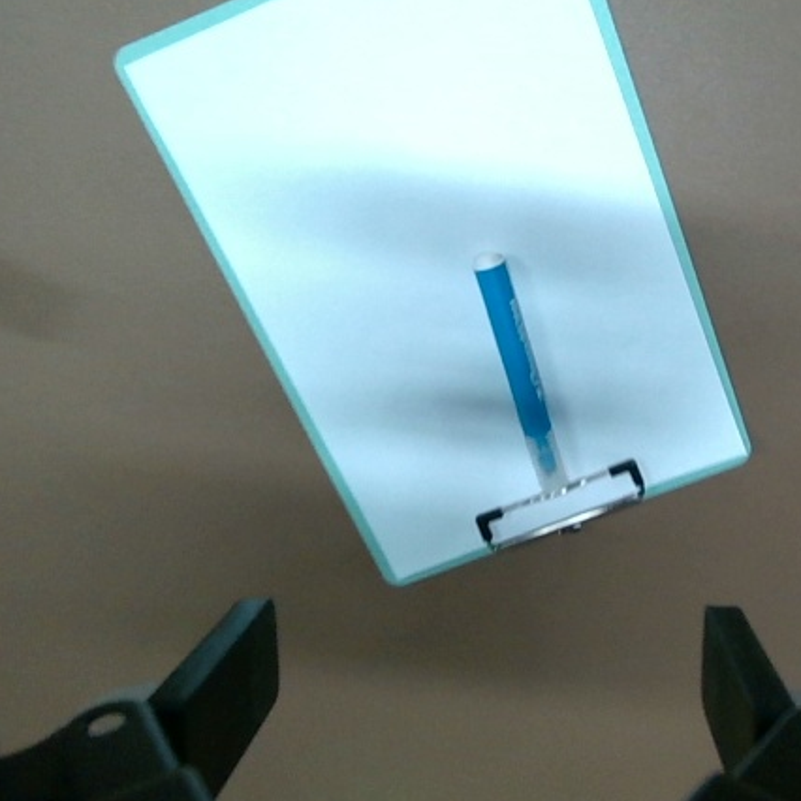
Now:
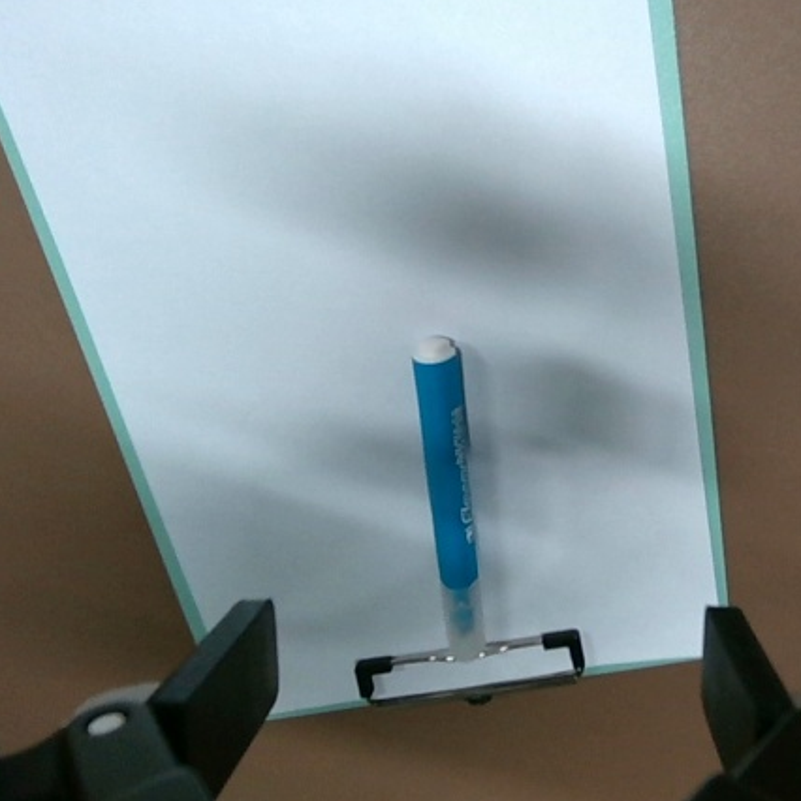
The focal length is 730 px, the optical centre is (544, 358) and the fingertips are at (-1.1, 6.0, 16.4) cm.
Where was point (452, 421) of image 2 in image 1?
[511, 309]
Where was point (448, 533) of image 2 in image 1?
[523, 392]
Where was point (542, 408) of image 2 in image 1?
[572, 290]
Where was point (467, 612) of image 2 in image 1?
[548, 454]
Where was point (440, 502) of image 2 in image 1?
[514, 371]
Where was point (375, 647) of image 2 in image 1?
[487, 503]
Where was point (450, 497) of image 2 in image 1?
[520, 364]
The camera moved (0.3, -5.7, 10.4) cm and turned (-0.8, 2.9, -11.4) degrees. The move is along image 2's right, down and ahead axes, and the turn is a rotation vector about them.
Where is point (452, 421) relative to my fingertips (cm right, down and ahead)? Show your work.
Same point in image 1: (511, 309)
Lens distortion: small
Corrected for the turn = (511, 309) rotated by (0.8, -2.9, 11.4) degrees = (485, 289)
Disparity in y = 289 - 421 = -132 px
Pixels from centre = 289 - 358 = -69 px
Depth = (focal length · move down - pixels from centre · move ahead) / disparity = (730 · (-5.7) - (-69) · 10.4) / (-132) = (-4161 - (-717.6)) / (-132) = -3443.4 / (-132) = 26.1 cm
Right of the camera = (x - centre x) · depth / focal length = (452 - 544) · 26.1 / 730 = -3.3 cm
Down from the camera = (y - centre y) · depth / focal length = (421 - 358) · 26.1 / 730 = 2.3 cm
Offset = (right, down, depth) - fingertips = (-3.3, 2.3, 26.1) - (-1.1, 6.0, 16.4) = (-2.2, -3.7, 9.7) cm
Would closing now pinch that exact spot? no
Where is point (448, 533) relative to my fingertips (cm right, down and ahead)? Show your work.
Same point in image 1: (523, 392)
Lens distortion: small
Corrected for the turn = (523, 392) rotated by (0.8, -2.9, 11.4) degrees = (481, 373)
Disparity in y = 373 - 533 = -160 px
Pixels from centre = 373 - 358 = 15 px
Depth = (focal length · move down - pixels from centre · move ahead) / disparity = (730 · (-5.7) - 15 · 10.4) / (-160) = (-4161 - 156) / (-160) = -4317 / (-160) = 27.0 cm
Right of the camera = (x - centre x) · depth / focal length = (448 - 544) · 27.0 / 730 = -3.6 cm
Down from the camera = (y - centre y) · depth / focal length = (533 - 358) · 27.0 / 730 = 6.5 cm
Offset = (right, down, depth) - fingertips = (-3.6, 6.5, 27.0) - (-1.1, 6.0, 16.4) = (-2.5, 0.5, 10.6) cm
Would closing now pinch that exact spot? no
